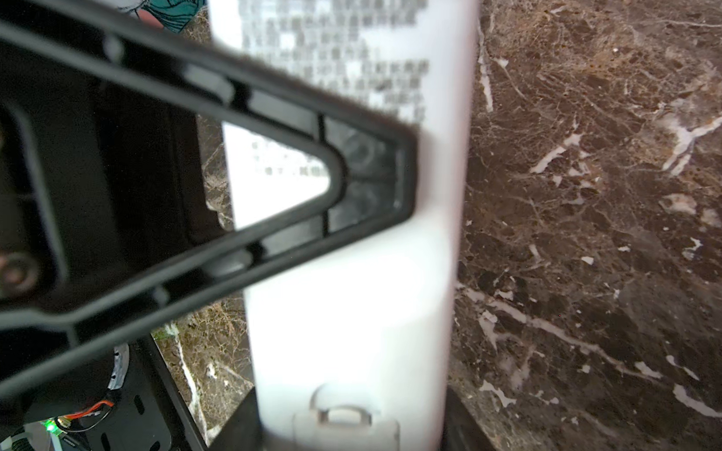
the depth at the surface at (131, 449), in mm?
61 millimeters
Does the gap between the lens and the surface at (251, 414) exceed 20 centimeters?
No
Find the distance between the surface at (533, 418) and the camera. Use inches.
3 inches
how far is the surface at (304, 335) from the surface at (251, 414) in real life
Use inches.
1 inch
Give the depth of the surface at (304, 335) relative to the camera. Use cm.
6 centimeters
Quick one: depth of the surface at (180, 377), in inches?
9 inches
